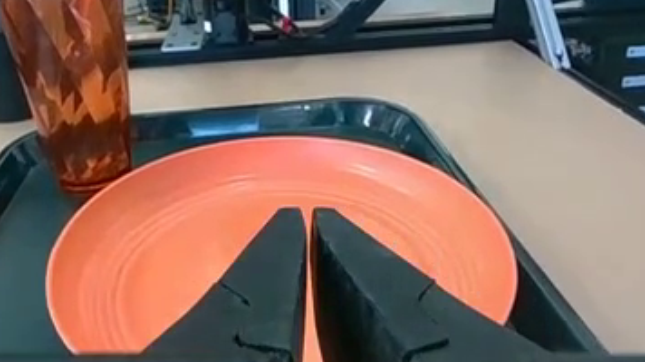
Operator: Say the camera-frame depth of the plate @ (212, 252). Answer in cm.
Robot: 37.1 centimeters
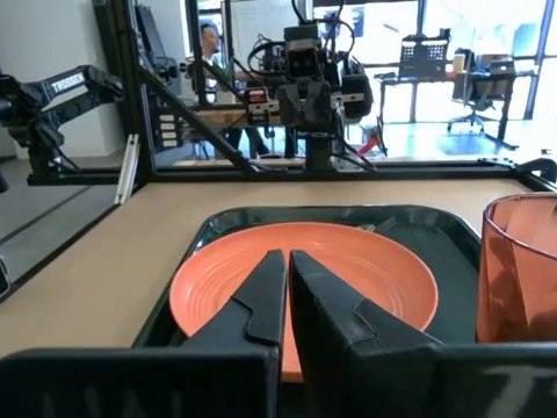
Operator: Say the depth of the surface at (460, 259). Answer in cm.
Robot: 45.9 centimeters
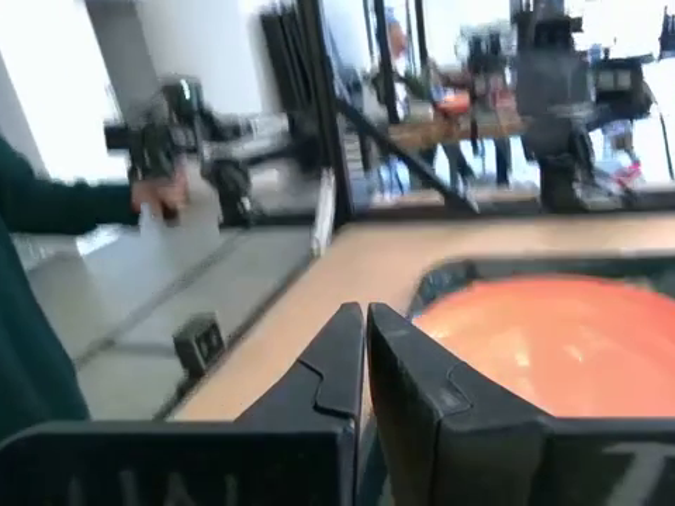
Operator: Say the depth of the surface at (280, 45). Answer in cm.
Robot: 363.7 centimeters
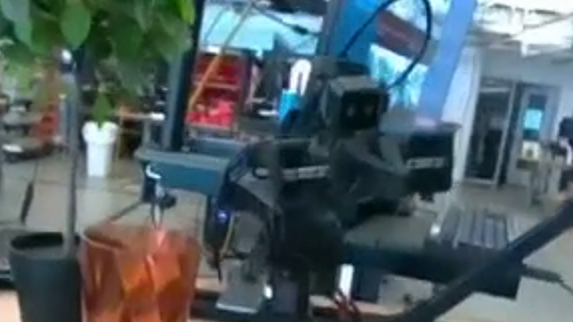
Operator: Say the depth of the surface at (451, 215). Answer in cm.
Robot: 128.6 centimeters
